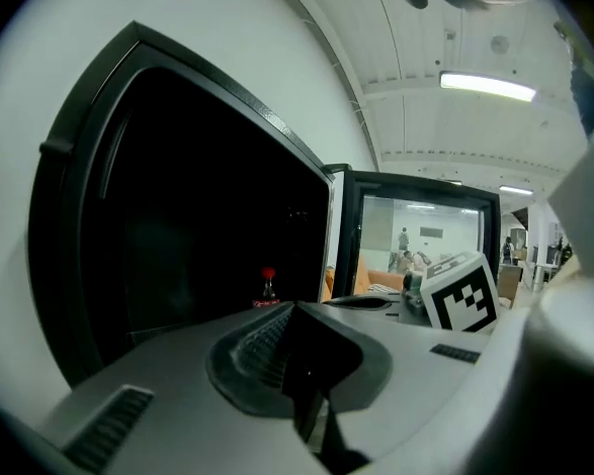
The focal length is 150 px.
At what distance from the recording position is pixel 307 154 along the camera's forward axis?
0.217 metres

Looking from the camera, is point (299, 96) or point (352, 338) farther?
point (299, 96)

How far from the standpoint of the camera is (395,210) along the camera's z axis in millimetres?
287

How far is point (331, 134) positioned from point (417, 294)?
53.08 inches

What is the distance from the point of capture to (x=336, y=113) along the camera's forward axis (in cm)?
117.7

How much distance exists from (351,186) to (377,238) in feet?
0.392

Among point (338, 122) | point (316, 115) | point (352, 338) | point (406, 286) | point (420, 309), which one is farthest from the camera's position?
point (338, 122)

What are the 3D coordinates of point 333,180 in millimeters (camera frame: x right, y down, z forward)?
(81, -125, 319)

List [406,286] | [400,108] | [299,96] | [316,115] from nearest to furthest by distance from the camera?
1. [406,286]
2. [299,96]
3. [316,115]
4. [400,108]

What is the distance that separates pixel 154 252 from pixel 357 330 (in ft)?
1.261

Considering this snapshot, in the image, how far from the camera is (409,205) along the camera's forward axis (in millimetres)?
278

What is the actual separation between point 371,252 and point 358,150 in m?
2.205

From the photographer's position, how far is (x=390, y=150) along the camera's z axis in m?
2.753

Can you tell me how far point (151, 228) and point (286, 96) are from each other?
2.817 feet

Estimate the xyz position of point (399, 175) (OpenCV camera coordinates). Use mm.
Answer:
(202, -120, 256)

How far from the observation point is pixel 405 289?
0.160 metres

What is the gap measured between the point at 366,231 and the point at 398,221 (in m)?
0.072

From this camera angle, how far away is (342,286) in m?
0.281

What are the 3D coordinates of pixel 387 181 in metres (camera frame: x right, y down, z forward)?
(0.176, -0.108, 0.264)

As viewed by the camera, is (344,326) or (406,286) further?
(406,286)

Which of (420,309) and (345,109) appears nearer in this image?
(420,309)

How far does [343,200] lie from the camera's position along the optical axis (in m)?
0.285

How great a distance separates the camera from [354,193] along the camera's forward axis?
279mm
